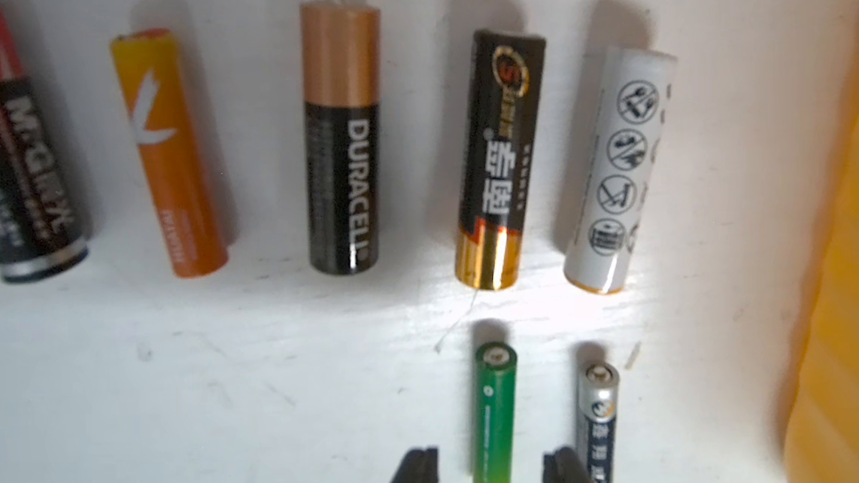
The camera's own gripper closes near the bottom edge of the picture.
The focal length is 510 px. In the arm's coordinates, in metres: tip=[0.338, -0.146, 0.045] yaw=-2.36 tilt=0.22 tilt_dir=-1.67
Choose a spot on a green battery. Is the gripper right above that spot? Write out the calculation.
Green battery: at (495, 403)
Where the gripper would land: (477, 378)
Error right in the image: about 0.004 m
Error up in the image: about -0.007 m
Image right, in the arm's axes = (cos(yaw), sin(yaw)) = (cos(-2.36), sin(-2.36)) = (-0.710, -0.704)
Image up, in the arm's axes = (-sin(yaw), cos(yaw)) = (0.704, -0.710)
Move = error right * image right + error up * image up = 0.004 * (-0.710, -0.704) + (-0.007) * (0.704, -0.710) = (-0.008, 0.002) m
New position = tip + move = (0.338, -0.146) + (-0.008, 0.002) = (0.330, -0.144) m
Length of the move = sqrt((-0.008)^2 + 0.002^2) = 0.008 m
Lined up (within 0.02 m)? 0.008 < 0.02, so yes
